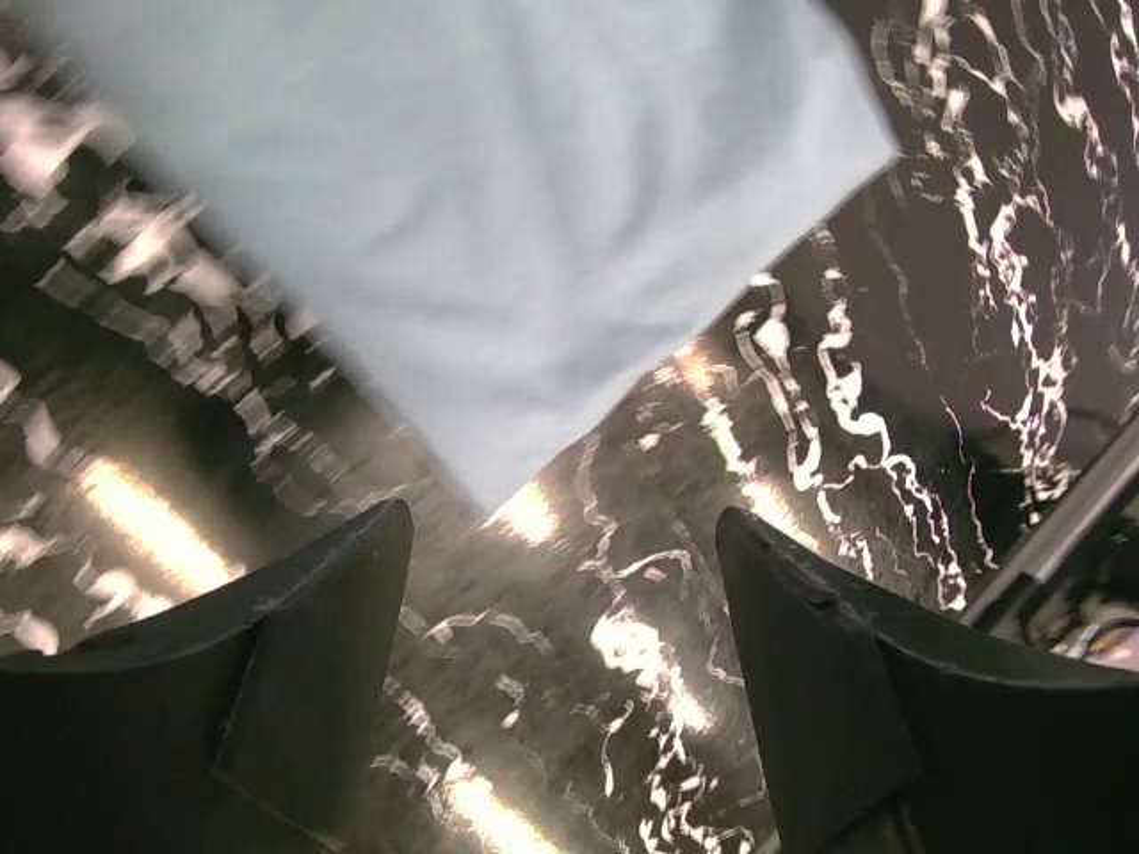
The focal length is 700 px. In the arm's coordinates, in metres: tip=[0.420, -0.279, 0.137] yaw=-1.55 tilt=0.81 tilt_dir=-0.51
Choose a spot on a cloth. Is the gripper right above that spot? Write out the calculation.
Cloth: pixel (511, 194)
Going straight down, the gripper lands at: (421, 433)
Offset right in the image ≈ 0.034 m
Offset up in the image ≈ 0.082 m
Image right, in the arm's axes = (cos(yaw), sin(yaw)) = (cos(-1.55), sin(-1.55)) = (0.021, -1.000)
Image up, in the arm's axes = (-sin(yaw), cos(yaw)) = (1.000, 0.021)
Move = offset right · image right + offset up · image up = 0.034 · (0.021, -1.000) + 0.082 · (1.000, 0.021) = (0.083, -0.032) m
Target = tip + move = (0.420, -0.279) + (0.083, -0.032) = (0.503, -0.311) m
Distance to move = √(0.083² + (-0.032)²) = 0.089 m
Lined up (within 0.02 m)? 0.089 ≥ 0.02, so no
